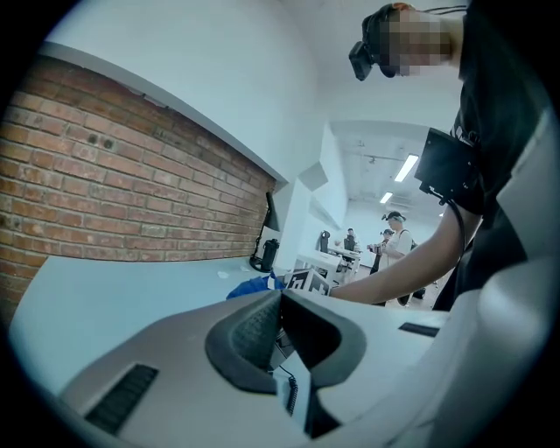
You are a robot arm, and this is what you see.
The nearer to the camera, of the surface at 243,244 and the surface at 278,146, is the surface at 278,146.
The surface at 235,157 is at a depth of 0.74 meters.
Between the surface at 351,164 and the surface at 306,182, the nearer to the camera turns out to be the surface at 306,182.
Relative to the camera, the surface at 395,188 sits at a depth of 3.70 meters.
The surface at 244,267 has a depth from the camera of 0.78 meters.
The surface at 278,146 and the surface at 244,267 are 0.83 meters apart.
